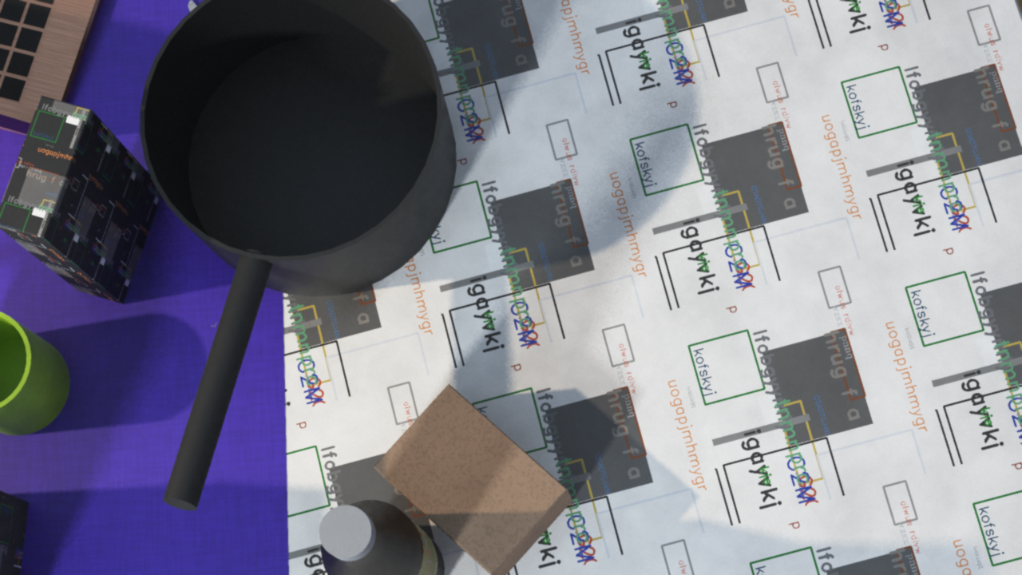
Of the bottle at (376, 542) and the pot at (292, 164), the lower depth value goes to the bottle.
Between the box at (80, 200) and the point at (230, 346), the distance is 0.13 meters.
The camera is separated from the box at (80, 200) by 1.31 meters.
In the real scene, the pot at (292, 164) and the bottle at (376, 542) are separated by 0.36 meters, point to point.
distance from the point at (1020, 59) to the point at (387, 204) is roughly 0.45 meters
In this image, the depth of the point at (387, 204) is roughly 1.45 meters.
Measured from the camera, the point at (230, 346) is 1.31 meters away.
